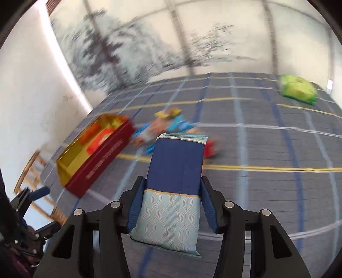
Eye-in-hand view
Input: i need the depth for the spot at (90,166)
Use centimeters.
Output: 23.8 cm
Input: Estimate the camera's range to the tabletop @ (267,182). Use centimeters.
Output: 15.1 cm
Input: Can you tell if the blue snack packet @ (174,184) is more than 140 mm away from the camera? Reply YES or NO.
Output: NO
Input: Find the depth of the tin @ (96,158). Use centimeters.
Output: 24.7 cm
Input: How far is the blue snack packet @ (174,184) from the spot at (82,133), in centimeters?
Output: 38.8 cm
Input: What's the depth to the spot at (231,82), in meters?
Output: 0.416 m
